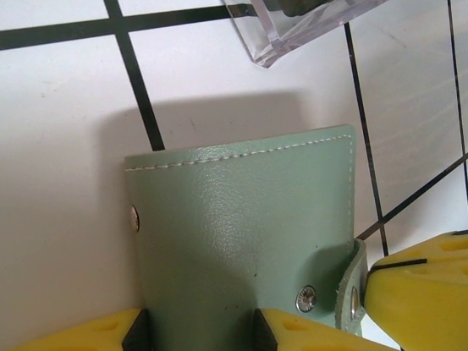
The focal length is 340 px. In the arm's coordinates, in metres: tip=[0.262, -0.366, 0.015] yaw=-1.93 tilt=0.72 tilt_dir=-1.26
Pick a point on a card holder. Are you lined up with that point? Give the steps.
Card holder: pixel (239, 242)
Going straight down, the gripper lands at: (200, 323)
Offset right in the picture ≈ 0.004 m
Offset up in the picture ≈ 0.024 m
Picture right, in the arm's axes = (cos(yaw), sin(yaw)) = (cos(-1.93), sin(-1.93)) = (-0.352, -0.936)
Picture up, in the arm's axes = (-sin(yaw), cos(yaw)) = (0.936, -0.352)
Move = offset right · picture right + offset up · picture up = 0.004 · (-0.352, -0.936) + 0.024 · (0.936, -0.352) = (0.021, -0.012) m
Goal = tip + move = (0.262, -0.366) + (0.021, -0.012) = (0.283, -0.378) m
Distance to move = √(0.021² + (-0.012)²) = 0.024 m
Lined up (within 0.02 m)? 0.024 ≥ 0.02, so no
